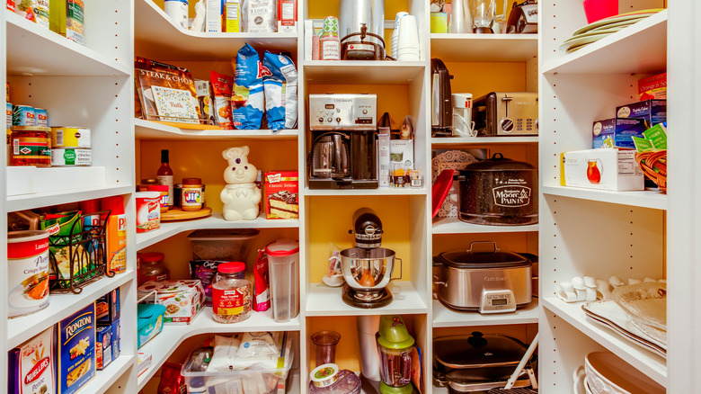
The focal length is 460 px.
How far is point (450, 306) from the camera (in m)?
1.754
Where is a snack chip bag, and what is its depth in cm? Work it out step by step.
Location: (248, 90)
Endpoints: (247, 129), (249, 45)
Size in the image = √((249 - 247)² + (129 - 45)²) = 84 px
True size ≈ 30.7 cm
Distance from the camera = focal length × true size / size in the image = 460 × 30.7 / 84 = 168.1 cm
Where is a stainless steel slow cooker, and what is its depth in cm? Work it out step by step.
Location: (483, 279)
Endpoints: (435, 275), (530, 282)
Size in the image = √((530 - 435)² + (282 - 275)²) = 95 px
True size ≈ 36.0 cm
Distance from the camera = focal length × true size / size in the image = 460 × 36.0 / 95 = 174.3 cm
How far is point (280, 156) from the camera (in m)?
1.969
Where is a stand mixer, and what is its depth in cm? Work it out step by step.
Location: (368, 264)
Endpoints: (367, 208), (368, 308)
Size in the image = √((368 - 367)² + (308 - 208)²) = 100 px
True size ≈ 37.4 cm
Distance from the camera = focal length × true size / size in the image = 460 × 37.4 / 100 = 172.0 cm
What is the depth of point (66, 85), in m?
1.246
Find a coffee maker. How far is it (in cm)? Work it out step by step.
Location: (342, 141)
Endpoints: (342, 188), (343, 94)
Size in the image = √((343 - 342)² + (188 - 94)²) = 94 px
True size ≈ 34.8 cm
Distance from the camera = focal length × true size / size in the image = 460 × 34.8 / 94 = 170.3 cm
